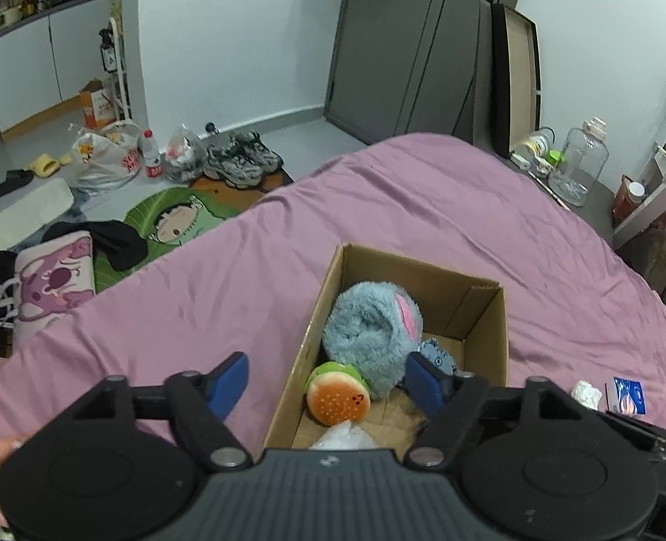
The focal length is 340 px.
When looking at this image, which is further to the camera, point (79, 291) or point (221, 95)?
point (221, 95)

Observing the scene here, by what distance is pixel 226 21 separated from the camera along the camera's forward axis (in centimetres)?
93.1

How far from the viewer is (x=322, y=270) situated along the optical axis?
0.374 metres

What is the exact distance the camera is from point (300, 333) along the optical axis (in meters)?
0.323

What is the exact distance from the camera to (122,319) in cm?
29.7

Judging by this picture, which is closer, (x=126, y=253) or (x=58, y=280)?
(x=58, y=280)

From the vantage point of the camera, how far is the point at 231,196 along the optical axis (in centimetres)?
109.8

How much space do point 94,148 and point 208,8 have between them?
0.621 m

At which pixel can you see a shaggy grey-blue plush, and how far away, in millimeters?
(368, 333), 263 millimeters

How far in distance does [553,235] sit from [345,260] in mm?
411

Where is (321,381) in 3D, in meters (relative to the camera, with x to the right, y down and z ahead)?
(-0.008, 0.082, 0.244)

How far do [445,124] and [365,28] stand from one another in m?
0.557

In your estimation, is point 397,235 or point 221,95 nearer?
point 397,235

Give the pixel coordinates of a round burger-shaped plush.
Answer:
(338, 399)

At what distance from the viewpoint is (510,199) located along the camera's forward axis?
532mm

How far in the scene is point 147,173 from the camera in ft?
3.542

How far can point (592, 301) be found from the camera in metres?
0.408

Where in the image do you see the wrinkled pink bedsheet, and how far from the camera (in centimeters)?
(423,215), 46.3 centimeters

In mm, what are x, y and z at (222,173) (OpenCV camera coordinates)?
(-385, -342, 1109)

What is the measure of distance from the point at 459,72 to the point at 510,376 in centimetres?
112.1

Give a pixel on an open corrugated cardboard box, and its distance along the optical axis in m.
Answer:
(486, 338), 0.271 m
